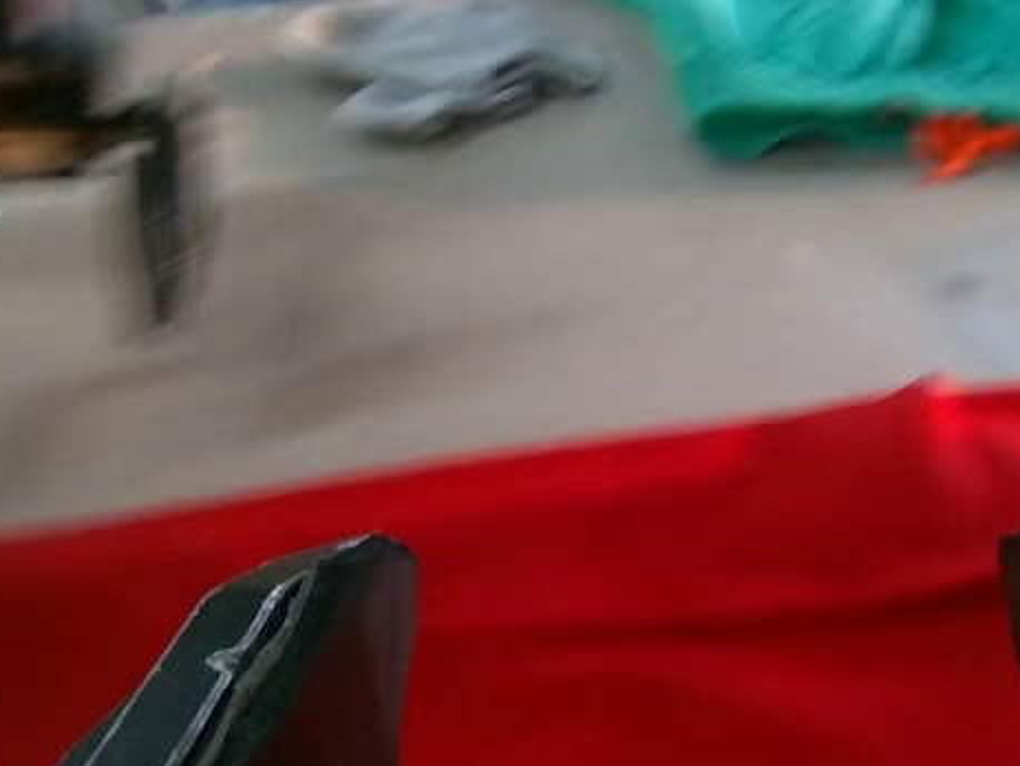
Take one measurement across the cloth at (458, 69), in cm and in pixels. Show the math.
Actual size ≈ 15.2 cm
Edge pixels: (316, 69), (601, 69)
Apparent size = 601 - 316 = 285 px
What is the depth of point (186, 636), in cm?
6.8
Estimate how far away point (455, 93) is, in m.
0.393
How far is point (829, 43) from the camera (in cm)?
37.0
